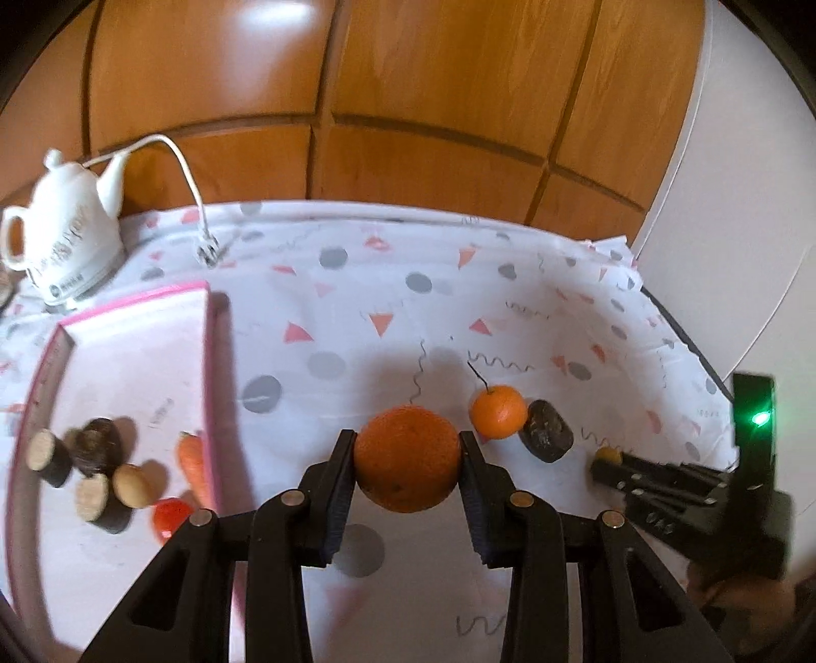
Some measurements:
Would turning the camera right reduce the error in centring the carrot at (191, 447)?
No
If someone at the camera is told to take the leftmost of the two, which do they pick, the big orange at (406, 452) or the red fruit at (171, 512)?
The red fruit
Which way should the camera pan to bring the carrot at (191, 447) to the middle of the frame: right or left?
Left
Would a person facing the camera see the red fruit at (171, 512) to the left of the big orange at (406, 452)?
No
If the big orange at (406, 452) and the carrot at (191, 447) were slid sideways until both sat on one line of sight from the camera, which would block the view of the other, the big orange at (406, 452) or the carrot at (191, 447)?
The big orange
